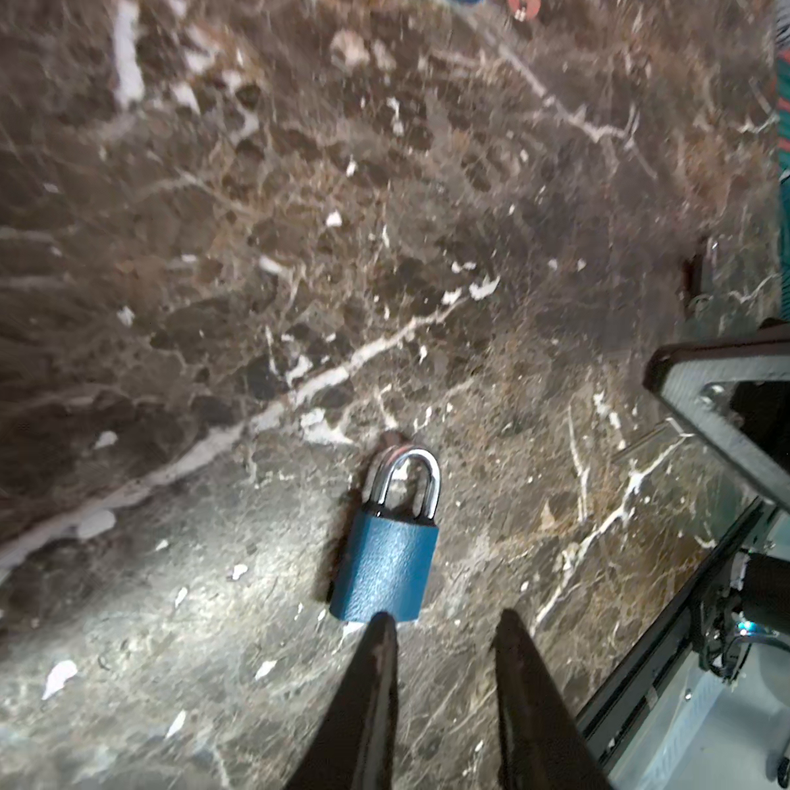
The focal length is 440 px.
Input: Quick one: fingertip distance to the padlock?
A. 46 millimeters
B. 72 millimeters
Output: B
